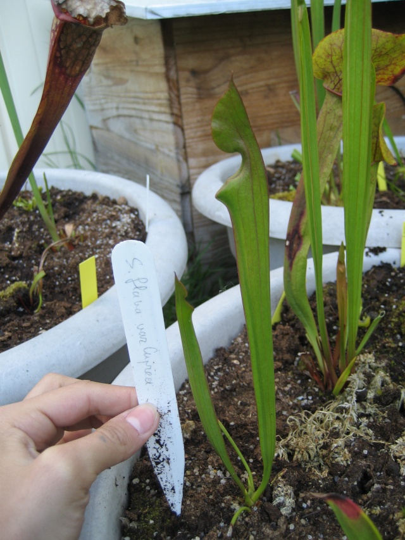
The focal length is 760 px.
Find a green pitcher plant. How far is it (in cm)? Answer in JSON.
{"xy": [254, 295], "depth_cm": 34.2}
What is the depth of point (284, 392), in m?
0.496
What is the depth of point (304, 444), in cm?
43.9
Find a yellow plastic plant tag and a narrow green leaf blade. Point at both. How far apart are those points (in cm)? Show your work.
Yellow plastic plant tag: at (88, 281), depth ≈ 54.0 cm
Narrow green leaf blade: at (199, 378), depth ≈ 36.5 cm
Offset across the image ≈ 9.2 cm
Depth offset = 54.0 - 36.5 = 17.5 cm
Distance = sqrt(offset across the image^2 + depth offset^2) = sqrt(9.2^2 + 17.5^2) = 19.8 cm
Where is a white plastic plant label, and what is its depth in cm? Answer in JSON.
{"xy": [151, 361], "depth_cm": 37.7}
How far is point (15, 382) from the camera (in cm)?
47.2
